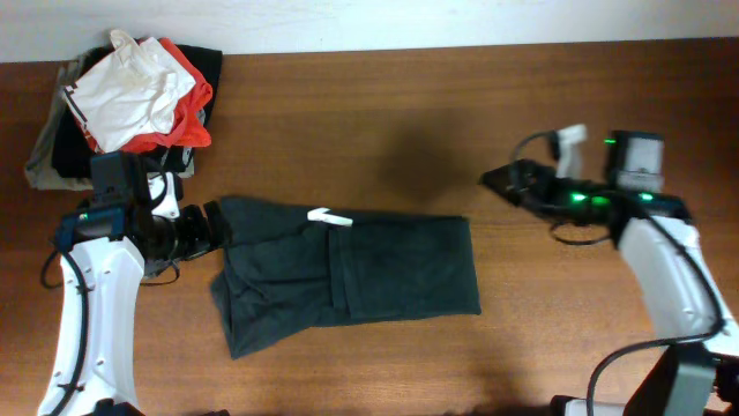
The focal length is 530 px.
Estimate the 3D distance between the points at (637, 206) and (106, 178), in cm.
59.8
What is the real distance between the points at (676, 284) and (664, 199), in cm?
14.1
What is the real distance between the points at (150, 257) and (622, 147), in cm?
60.1
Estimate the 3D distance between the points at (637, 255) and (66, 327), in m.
0.567
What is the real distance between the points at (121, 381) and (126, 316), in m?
0.072
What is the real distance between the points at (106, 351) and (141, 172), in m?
0.260
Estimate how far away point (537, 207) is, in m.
0.713
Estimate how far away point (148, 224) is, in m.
0.575
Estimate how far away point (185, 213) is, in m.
0.713
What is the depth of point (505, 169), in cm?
75.1
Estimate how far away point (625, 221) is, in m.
0.602
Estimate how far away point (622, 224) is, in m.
0.607
